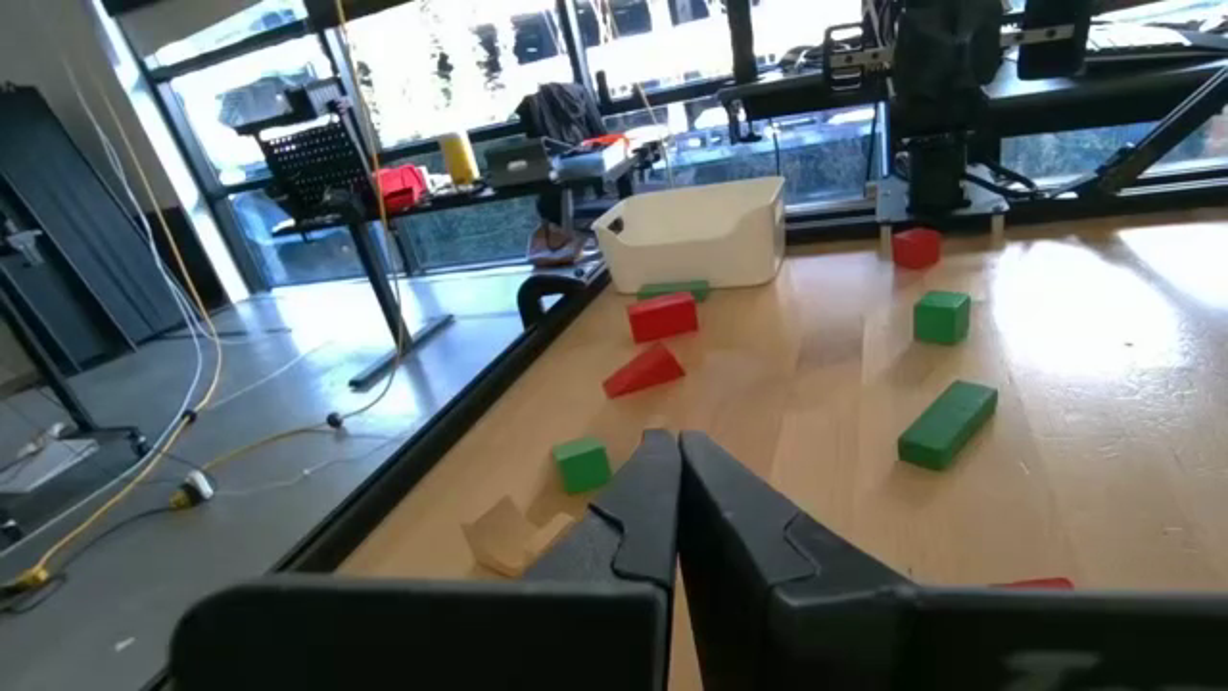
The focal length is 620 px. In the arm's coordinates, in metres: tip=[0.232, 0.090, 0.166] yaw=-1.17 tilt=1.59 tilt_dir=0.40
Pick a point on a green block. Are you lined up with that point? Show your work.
Green block: pixel (582, 463)
Where the gripper would land, going straight down: below the image
Offset right in the image ≈ -0.062 m
Offset up in the image ≈ 0.251 m
Image right, in the arm's axes = (cos(yaw), sin(yaw)) = (cos(-1.17), sin(-1.17)) = (0.390, -0.921)
Image up, in the arm's axes = (-sin(yaw), cos(yaw)) = (0.921, 0.390)
Move = offset right × image right + offset up × image up = -0.062 × (0.390, -0.921) + 0.251 × (0.921, 0.390) = (0.207, 0.155) m
New position = tip + move = (0.232, 0.090) + (0.207, 0.155) = (0.439, 0.245) m
Length of the move = √(0.207² + 0.155²) = 0.259 m
Lined up (within 0.02 m)? 0.259 ≥ 0.02, so no
